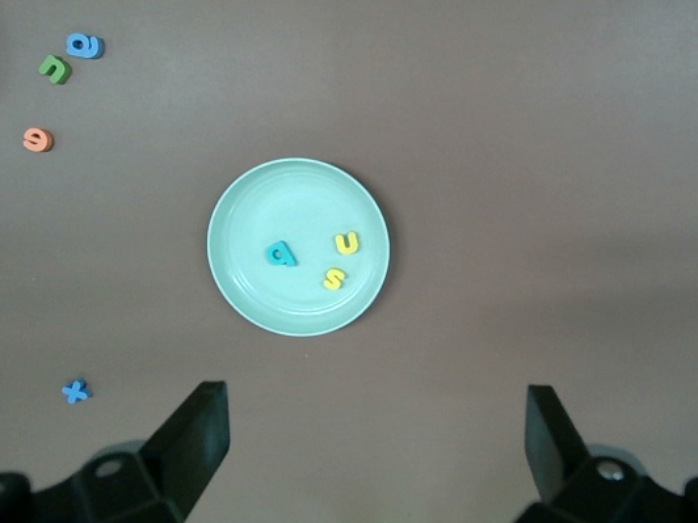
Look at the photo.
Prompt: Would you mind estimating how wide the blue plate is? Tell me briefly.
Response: About 0.197 metres across.

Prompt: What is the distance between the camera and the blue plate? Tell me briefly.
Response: It's roughly 0.562 metres from the lens.

